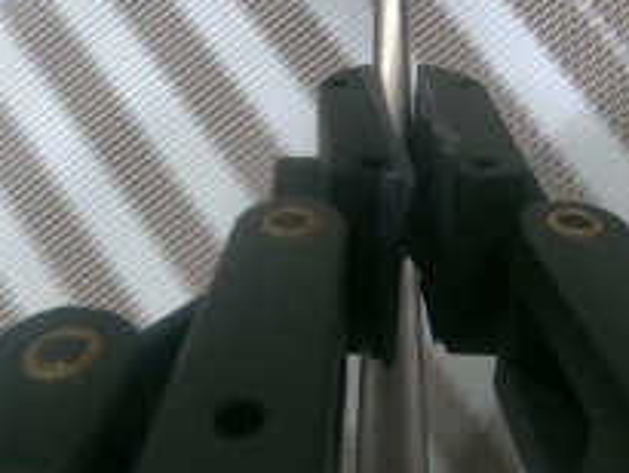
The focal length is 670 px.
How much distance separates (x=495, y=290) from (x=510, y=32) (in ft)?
0.23

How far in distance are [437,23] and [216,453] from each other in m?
0.11

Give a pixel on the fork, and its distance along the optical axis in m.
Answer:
[397,4], 0.114 m

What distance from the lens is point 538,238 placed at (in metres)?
0.07

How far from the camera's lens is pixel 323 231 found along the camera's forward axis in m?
0.08

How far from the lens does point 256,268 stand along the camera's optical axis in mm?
72

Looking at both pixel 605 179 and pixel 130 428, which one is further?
pixel 605 179

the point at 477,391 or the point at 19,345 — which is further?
the point at 477,391

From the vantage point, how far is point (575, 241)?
7.5cm

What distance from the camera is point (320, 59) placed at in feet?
0.45

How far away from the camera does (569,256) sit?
0.07 metres

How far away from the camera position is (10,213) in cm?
14.5

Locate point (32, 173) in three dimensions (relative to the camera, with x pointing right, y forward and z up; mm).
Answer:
(-60, 144, 14)

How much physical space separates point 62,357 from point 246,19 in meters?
0.10

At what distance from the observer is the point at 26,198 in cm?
14.4

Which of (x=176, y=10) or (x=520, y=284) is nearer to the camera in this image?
(x=520, y=284)

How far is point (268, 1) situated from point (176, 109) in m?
0.03

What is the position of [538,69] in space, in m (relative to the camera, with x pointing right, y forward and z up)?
(0.046, 0.131, 0.034)
